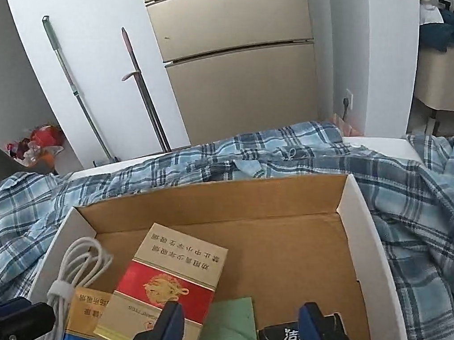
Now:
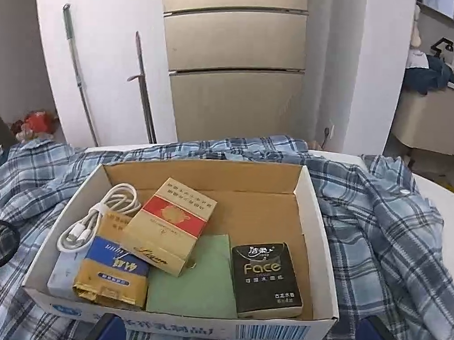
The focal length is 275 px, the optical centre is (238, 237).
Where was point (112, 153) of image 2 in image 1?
[96, 179]
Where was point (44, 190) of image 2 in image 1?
[25, 240]
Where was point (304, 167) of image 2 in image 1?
[349, 177]
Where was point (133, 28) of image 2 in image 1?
[118, 24]
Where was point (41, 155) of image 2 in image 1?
[21, 193]
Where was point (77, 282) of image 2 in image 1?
out of view
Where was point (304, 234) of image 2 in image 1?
[359, 281]
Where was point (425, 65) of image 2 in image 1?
[440, 20]
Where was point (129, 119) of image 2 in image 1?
[135, 119]
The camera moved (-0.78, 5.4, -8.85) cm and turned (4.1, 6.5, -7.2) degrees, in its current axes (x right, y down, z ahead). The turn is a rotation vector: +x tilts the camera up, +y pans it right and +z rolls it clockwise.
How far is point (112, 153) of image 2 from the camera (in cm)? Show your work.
Match in image 1: (96, 179)
Lens distortion: too large to triangulate
Estimated depth ≈ 37.6 cm
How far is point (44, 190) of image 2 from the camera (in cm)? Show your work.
Match in image 1: (25, 240)
Lens distortion: too large to triangulate
Estimated depth ≈ 31.5 cm
